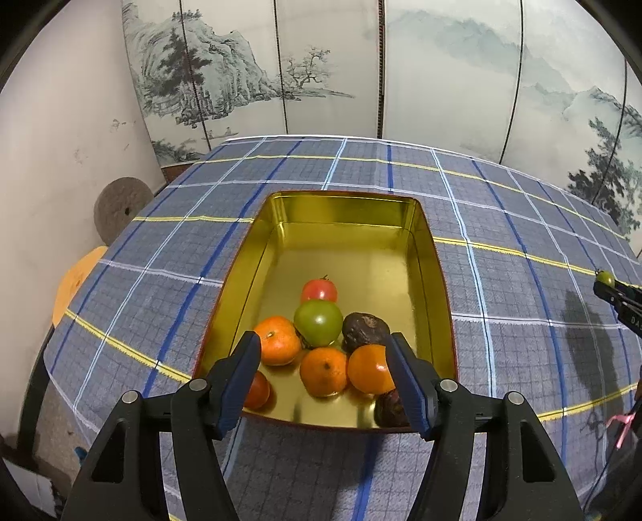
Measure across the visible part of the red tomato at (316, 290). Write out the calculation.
Real span ≈ 3.0 cm
Opposite edges: (302, 291), (337, 290)
Span in pixels = √((337 - 302)² + (291 - 290)²) = 35 px
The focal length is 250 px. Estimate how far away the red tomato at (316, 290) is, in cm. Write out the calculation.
Depth = focal length × real span / span in pixels = 250 × 3.0 / 35 = 21.4 cm
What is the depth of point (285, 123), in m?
1.03
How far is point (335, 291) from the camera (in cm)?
21.4
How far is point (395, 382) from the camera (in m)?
0.10
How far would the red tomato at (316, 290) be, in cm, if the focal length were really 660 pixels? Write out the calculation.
Depth = focal length × real span / span in pixels = 660 × 3.0 / 35 = 56.6 cm
